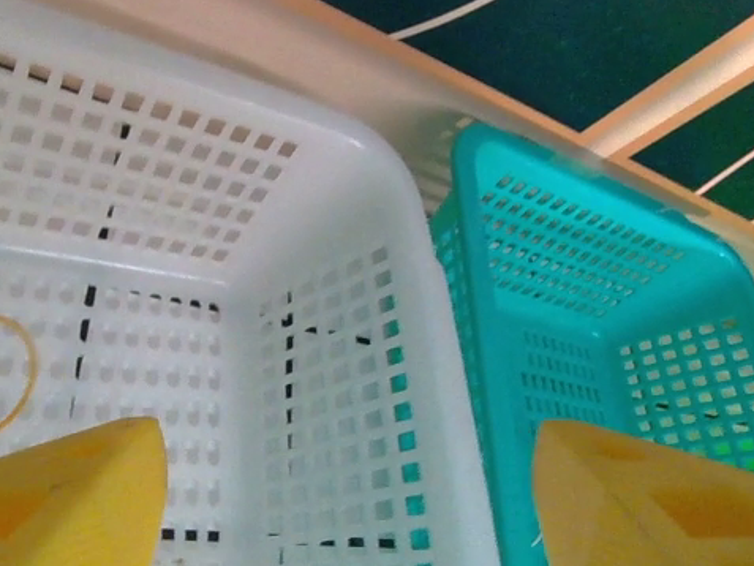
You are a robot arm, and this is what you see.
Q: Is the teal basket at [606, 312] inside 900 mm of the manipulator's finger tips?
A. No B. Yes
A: B
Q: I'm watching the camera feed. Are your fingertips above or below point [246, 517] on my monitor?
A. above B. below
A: A
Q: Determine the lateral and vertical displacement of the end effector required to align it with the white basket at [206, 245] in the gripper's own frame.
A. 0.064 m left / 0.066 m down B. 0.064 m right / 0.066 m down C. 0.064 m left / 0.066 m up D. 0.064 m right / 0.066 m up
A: A
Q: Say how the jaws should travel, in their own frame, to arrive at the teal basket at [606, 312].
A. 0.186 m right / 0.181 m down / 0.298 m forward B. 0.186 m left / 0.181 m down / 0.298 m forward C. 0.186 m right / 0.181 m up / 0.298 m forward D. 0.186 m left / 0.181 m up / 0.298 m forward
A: A
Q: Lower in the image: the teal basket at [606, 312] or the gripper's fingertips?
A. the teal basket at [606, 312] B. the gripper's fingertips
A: B
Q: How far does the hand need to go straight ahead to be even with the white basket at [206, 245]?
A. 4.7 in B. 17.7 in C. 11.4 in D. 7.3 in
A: D
